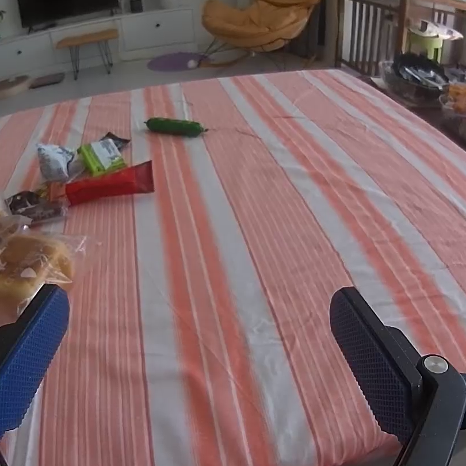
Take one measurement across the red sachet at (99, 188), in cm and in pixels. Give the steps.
Real span ≈ 10.5 cm
Edges: (66, 197), (152, 176)
Apparent span = √((152 − 66)² + (197 − 176)²) = 89 px
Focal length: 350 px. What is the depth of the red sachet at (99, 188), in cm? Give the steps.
Distance from the camera = focal length × real span / apparent span = 350 × 10.5 / 89 = 41.3 cm
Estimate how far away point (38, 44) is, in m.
2.539
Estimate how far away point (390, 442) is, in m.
0.169
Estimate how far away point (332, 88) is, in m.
0.672
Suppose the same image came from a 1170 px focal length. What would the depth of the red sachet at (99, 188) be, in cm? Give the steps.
Distance from the camera = focal length × real span / apparent span = 1170 × 10.5 / 89 = 138.0 cm
